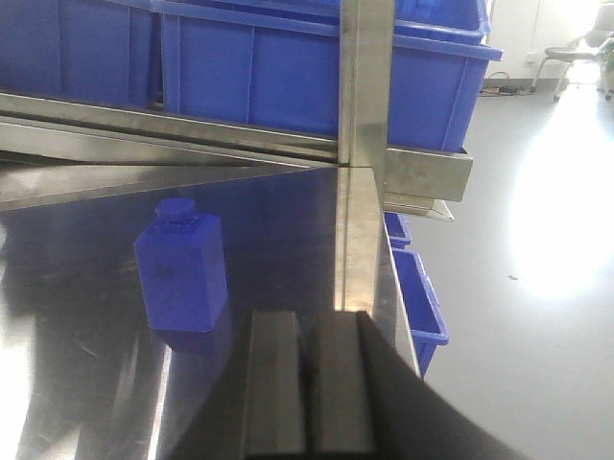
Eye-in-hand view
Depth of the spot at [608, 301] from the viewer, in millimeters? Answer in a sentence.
The spot at [608, 301] sits 1587 mm from the camera.
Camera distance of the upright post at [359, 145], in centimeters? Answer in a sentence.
The upright post at [359, 145] has a depth from the camera of 60.9 cm.
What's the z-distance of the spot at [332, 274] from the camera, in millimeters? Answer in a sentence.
Along the camera's viewing axis, the spot at [332, 274] is 391 mm out.
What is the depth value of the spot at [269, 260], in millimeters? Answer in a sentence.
The estimated depth of the spot at [269, 260] from the camera is 413 mm.
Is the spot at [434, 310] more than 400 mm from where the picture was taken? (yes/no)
yes
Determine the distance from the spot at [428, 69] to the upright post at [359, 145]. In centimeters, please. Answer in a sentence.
The Euclidean distance from the spot at [428, 69] to the upright post at [359, 145] measures 13.8 cm.
